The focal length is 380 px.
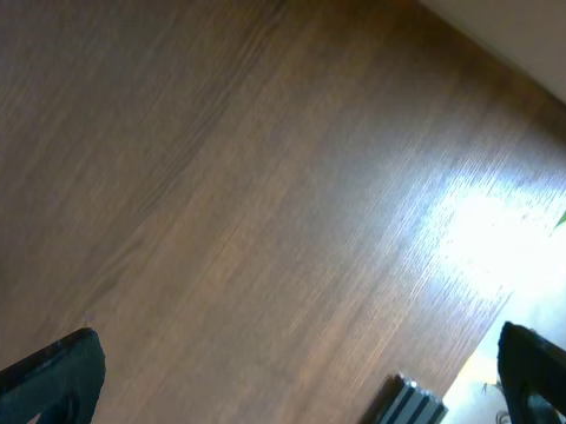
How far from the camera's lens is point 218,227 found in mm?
411

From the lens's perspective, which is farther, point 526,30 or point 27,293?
point 27,293

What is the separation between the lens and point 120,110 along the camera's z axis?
39.7 cm

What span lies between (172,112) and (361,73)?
20.6cm

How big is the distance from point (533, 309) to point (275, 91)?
121.9cm

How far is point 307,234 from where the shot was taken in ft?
1.375

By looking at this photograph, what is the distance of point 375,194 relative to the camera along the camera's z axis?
422mm

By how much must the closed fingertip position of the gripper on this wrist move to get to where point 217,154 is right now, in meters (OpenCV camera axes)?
(-0.070, -0.095, 0.311)

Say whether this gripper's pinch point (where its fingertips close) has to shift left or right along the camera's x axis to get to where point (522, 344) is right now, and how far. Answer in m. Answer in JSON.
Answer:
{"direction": "right", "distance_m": 0.050}

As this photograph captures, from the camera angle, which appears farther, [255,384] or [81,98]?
[255,384]

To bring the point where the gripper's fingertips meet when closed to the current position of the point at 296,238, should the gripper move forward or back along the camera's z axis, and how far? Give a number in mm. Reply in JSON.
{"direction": "forward", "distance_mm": 324}

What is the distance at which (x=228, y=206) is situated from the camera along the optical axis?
410 mm

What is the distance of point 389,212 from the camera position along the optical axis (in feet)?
1.393

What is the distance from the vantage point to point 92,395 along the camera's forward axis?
0.284 feet

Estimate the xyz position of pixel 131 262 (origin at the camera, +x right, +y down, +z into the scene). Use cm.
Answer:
(-16.1, 5.3, 40.6)

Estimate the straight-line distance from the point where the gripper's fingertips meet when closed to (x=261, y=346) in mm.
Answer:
348

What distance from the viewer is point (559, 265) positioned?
1200 mm

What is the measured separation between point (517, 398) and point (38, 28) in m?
0.486

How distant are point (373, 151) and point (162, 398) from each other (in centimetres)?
35.6

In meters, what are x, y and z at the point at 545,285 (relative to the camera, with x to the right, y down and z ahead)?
(0.835, 0.235, 1.202)

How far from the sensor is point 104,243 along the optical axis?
1.323 feet

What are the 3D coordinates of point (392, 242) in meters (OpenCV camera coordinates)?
(0.122, 0.034, 0.427)

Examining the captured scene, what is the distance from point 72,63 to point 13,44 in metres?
0.061

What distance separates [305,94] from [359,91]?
0.191ft
